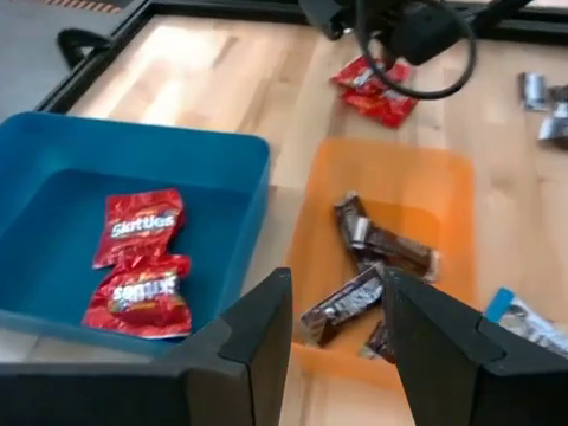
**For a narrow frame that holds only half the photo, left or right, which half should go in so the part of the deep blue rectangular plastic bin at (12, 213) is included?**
left

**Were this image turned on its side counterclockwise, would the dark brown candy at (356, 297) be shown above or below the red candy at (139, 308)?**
above

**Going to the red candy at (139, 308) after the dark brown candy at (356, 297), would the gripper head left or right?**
left

